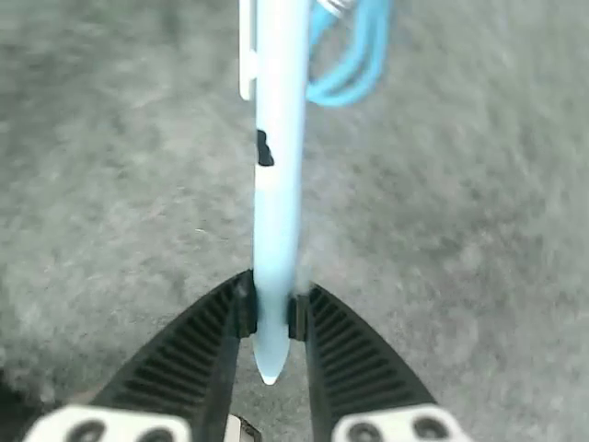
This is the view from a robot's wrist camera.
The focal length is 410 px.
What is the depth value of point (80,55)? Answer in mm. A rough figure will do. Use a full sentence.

Measured from the camera, point (80,55) is 200 millimeters away.

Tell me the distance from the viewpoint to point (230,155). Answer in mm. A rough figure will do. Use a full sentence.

Point (230,155) sits 217 millimeters from the camera.

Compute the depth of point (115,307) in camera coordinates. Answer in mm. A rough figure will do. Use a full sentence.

The z-distance from the camera to point (115,307) is 228 millimeters.

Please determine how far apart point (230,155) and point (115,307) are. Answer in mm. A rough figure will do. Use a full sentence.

Going straight from point (230,155) to point (115,307) covers 105 millimeters.

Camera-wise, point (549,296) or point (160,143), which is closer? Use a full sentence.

Between point (549,296) and point (160,143), the lens is nearest to point (160,143).

